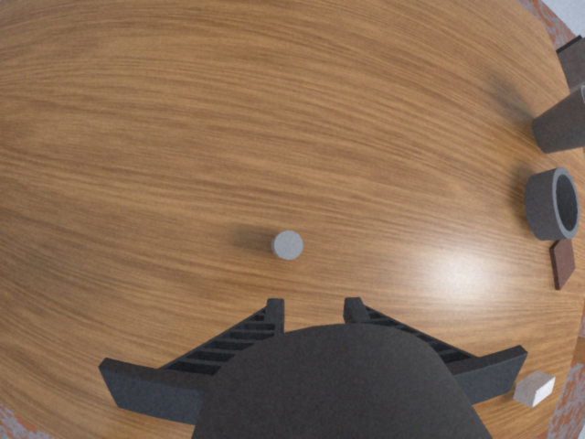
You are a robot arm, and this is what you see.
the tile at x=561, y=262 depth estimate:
27.0 cm
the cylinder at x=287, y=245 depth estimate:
19.4 cm
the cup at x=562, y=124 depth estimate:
23.3 cm
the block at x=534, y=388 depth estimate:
21.9 cm
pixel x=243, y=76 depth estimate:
23.5 cm
